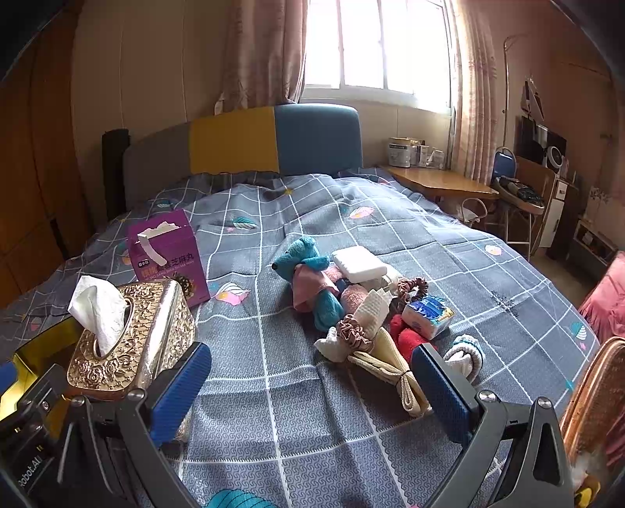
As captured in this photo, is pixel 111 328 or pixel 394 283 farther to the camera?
pixel 394 283

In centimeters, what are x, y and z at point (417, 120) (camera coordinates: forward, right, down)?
(119.3, 68.0, -97.0)

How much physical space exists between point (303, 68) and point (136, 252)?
3.905ft

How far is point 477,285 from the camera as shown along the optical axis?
392 millimetres

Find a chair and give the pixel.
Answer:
(504, 164)

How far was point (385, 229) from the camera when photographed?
0.54m

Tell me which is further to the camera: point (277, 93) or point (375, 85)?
point (375, 85)

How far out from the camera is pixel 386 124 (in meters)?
1.19

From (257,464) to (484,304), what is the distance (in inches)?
16.60

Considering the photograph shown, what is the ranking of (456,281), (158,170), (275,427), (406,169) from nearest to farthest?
1. (275,427)
2. (456,281)
3. (158,170)
4. (406,169)

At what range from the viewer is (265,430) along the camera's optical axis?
8.14 inches

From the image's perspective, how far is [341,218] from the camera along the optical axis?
584 millimetres

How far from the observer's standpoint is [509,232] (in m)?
1.36

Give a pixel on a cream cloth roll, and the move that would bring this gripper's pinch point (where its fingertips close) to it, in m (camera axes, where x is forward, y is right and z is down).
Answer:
(390, 367), offset (0.100, 0.083, 0.062)

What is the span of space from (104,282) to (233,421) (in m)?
0.20

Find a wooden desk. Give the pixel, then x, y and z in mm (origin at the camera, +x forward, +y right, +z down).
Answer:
[441,181], at (977, 633, -442)

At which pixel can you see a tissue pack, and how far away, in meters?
[428, 315], 0.281 meters

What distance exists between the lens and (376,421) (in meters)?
0.21

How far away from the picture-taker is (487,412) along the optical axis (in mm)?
52

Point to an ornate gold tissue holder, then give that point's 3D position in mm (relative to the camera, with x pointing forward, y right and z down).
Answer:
[132, 340], at (169, -163, 61)

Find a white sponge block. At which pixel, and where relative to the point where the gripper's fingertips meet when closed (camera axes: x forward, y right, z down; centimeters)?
(357, 264), offset (22.5, 6.8, -5.0)

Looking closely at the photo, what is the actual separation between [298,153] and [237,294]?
77.4cm

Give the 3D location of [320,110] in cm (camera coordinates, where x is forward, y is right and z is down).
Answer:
(88.7, 4.4, -72.2)
